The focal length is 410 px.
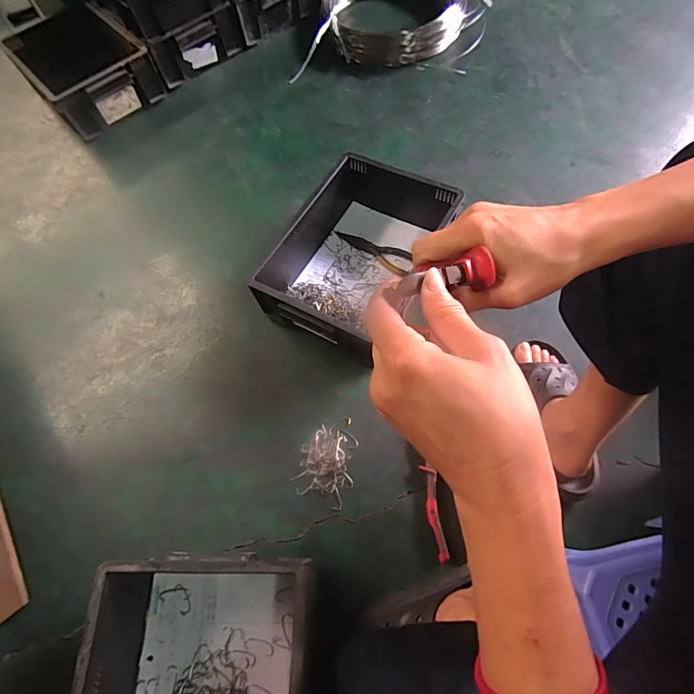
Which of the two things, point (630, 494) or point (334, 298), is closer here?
point (630, 494)

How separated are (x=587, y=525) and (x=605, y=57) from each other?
111.2 centimetres

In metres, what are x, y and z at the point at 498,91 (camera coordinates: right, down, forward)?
(0.366, -0.615, 0.977)

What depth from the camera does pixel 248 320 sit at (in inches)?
29.88

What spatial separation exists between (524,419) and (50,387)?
0.83 meters

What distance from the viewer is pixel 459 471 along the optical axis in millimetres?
186

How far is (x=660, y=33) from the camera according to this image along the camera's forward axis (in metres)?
1.01

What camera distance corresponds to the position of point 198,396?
0.71m

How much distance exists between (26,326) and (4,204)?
0.35 meters

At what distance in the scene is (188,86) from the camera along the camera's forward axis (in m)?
1.08

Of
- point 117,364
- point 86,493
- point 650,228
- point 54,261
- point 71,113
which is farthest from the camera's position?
point 71,113

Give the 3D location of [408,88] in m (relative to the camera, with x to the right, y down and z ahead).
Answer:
(0.152, -0.635, 1.002)

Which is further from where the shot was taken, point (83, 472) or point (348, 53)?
point (348, 53)

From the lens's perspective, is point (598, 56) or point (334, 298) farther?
point (598, 56)

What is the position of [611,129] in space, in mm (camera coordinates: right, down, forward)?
(590, -484, 898)

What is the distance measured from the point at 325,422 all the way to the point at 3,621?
0.52 m

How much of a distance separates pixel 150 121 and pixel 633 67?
1.20 m

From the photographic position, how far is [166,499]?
0.64 meters

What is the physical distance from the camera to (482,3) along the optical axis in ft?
3.40

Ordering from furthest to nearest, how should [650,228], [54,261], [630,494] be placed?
[54,261] > [630,494] > [650,228]

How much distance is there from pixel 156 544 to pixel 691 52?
1.56m

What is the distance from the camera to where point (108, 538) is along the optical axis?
62.8 centimetres

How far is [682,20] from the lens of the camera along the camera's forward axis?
1.03 m
